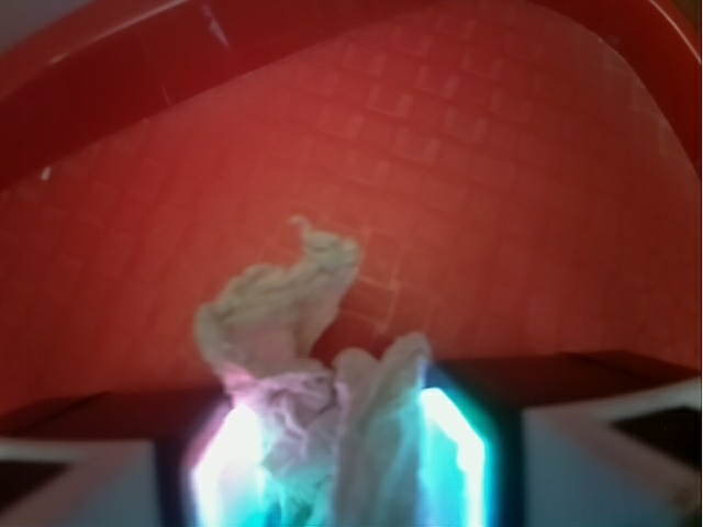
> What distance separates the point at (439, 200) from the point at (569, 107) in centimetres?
Around 4 centimeters.
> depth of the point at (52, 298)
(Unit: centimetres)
About 6 centimeters from the camera.
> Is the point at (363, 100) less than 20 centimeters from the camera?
Yes
